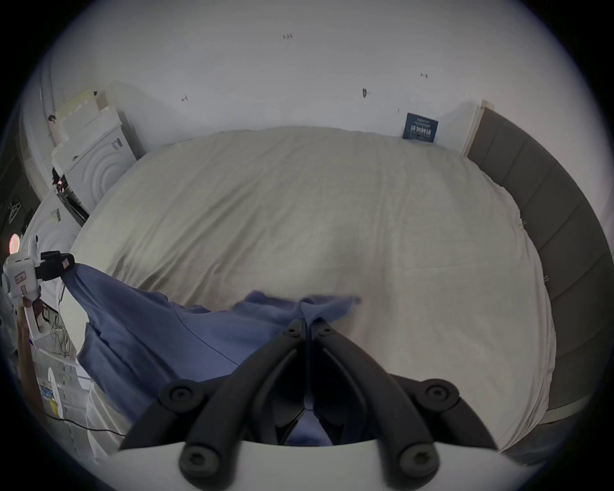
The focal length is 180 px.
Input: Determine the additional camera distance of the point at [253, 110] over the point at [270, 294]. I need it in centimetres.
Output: 45.3cm
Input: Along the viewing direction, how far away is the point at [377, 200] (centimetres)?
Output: 39.4cm
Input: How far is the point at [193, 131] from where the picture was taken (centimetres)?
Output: 83.3cm
